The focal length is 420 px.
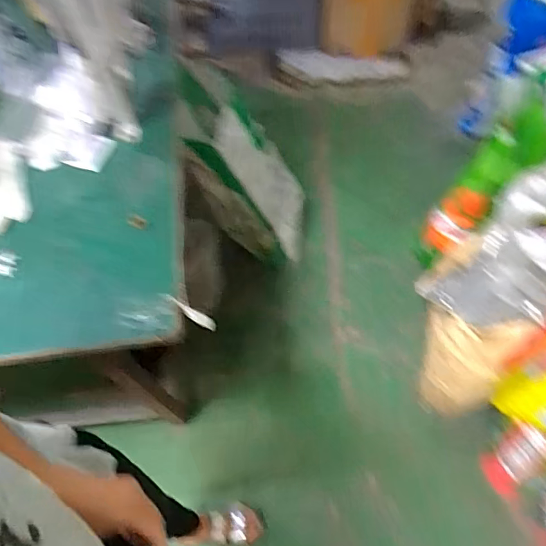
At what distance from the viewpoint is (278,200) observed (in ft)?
4.36

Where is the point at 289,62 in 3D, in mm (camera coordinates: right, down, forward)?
(86, -914, 1938)

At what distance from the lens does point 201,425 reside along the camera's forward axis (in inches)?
48.00

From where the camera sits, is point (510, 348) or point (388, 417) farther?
point (388, 417)

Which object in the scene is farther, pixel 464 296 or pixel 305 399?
pixel 305 399

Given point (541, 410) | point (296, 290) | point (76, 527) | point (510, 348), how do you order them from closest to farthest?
point (76, 527), point (541, 410), point (510, 348), point (296, 290)

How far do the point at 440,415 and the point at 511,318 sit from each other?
0.37 meters

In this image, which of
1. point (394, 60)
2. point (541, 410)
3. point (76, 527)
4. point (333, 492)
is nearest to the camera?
point (76, 527)

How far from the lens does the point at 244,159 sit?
1177 millimetres

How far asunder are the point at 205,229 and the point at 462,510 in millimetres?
1122

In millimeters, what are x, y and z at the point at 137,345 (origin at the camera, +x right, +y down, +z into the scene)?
(-183, 102, 594)

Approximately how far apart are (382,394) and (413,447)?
17.3 centimetres

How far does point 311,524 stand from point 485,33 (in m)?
2.03

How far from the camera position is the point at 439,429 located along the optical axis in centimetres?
116.4

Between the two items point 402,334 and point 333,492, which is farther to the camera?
point 402,334

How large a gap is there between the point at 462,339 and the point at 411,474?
421mm

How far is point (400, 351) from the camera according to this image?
4.094 feet

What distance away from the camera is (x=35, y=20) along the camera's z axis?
43.06 inches

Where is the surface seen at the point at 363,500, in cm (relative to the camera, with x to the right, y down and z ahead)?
(26.2, 65.3, 114.2)

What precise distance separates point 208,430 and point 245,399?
0.14 metres

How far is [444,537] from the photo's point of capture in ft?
3.47

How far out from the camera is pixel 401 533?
108.8 centimetres

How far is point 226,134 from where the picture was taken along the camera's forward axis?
3.720 ft
